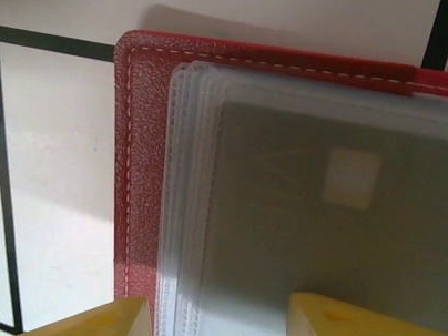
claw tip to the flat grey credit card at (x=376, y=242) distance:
3.6 cm.
